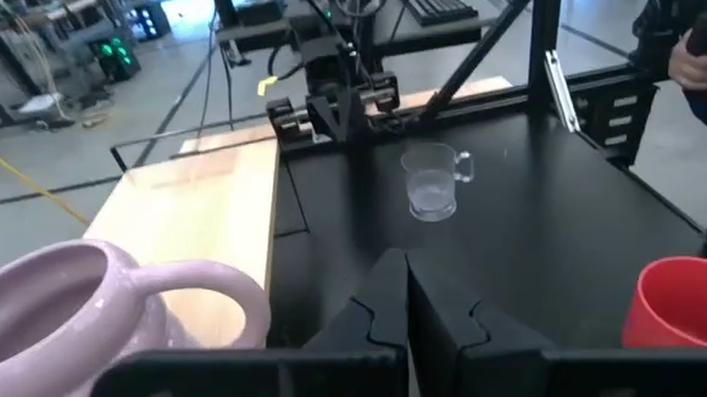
### Tell me the distance from the viewpoint to the lilac mug at pixel <60, 307>.
A. 21.1 centimeters
B. 40.9 centimeters
A

### What is the depth value of the point at <234, 26>?
A. 114.9 centimeters
B. 187.3 centimeters
C. 498.4 centimeters
D. 305.6 centimeters
A

### Farther one, the point at <319, 116> or the point at <426, 73>?
A. the point at <319, 116>
B. the point at <426, 73>
B

### Now find how far the lilac mug at pixel <60, 307> is from the point at <66, 202>.
A. 606.8 centimeters
B. 284.0 centimeters
C. 62.2 centimeters
D. 132.9 centimeters
B

### Find out if the point at <534, 253> is farther than 30 centimeters from the camera
A. Yes
B. No
A

### Seen from the camera, which is farther off, the point at <32, 168> or the point at <491, 267>?
A. the point at <491, 267>
B. the point at <32, 168>
B

### Depth reading at the point at <66, 202>?
A. 252.4 centimeters
B. 123.2 centimeters
A

### I want to know how far the point at <319, 116> is from the point at <234, 26>.
A. 150.7 centimeters
B. 78.9 centimeters
C. 549.3 centimeters
D. 287.7 centimeters
B

